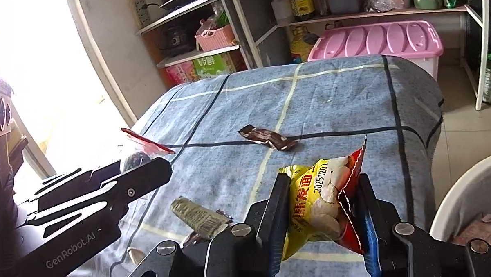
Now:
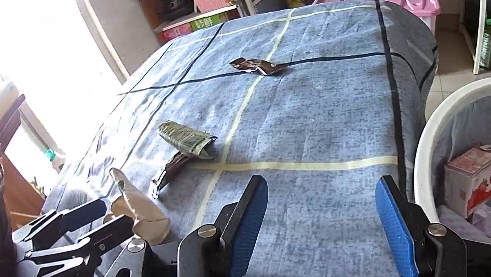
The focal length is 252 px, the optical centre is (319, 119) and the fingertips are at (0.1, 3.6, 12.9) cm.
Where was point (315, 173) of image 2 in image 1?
[332, 264]
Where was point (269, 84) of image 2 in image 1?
[281, 162]
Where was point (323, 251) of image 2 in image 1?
out of view
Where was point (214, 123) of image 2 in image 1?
[227, 201]
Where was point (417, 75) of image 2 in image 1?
[424, 135]
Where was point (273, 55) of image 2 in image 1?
[283, 125]
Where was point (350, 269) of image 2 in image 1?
out of view
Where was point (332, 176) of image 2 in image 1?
[349, 267]
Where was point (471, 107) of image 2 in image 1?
[479, 184]
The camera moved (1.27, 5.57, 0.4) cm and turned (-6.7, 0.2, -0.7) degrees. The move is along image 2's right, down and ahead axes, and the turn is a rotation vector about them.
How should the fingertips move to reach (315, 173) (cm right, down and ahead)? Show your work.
In image 1: (332, 264)
Lens distortion: too large to triangulate
Depth by eye ≈ 19.2 cm
Right of the camera = (x − centre x) × depth / focal length = (315 − 319) × 19.2 / 252 = -0.3 cm
Down from the camera = (y − centre y) × depth / focal length = (173 − 119) × 19.2 / 252 = 4.1 cm
Offset = (right, down, depth) − fingertips = (-0.3, 4.1, 19.2) − (0.1, 3.6, 12.9) = (-0.4, 0.5, 6.3) cm
If I closed now, would that point be between the fingertips? no
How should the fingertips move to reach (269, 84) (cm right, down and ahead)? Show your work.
In image 1: (281, 162)
Lens distortion: small
Corrected for the turn = (281, 162) rotated by (6.7, -0.2, 0.7) degrees = (280, 132)
Disparity in y = 132 − 84 = 48 px
Pixels from centre = 132 − 119 = 13 px
Depth = (focal length × move down − pixels from centre × move ahead) / disparity = (252 × 5.57 − 13 × 0.4) / 48 = (1403.64 − 5.2) / 48 = 1398.44 / 48 = 29.1 cm
Right of the camera ≈ -5.9 cm
Down from the camera ≈ -4.1 cm
Offset = (right, down, depth) − fingertips = (-5.9, -4.1, 29.1) − (0.1, 3.6, 12.9) = (-6.0, -7.7, 16.2) cm
If I closed now, would that point be between the fingertips? no
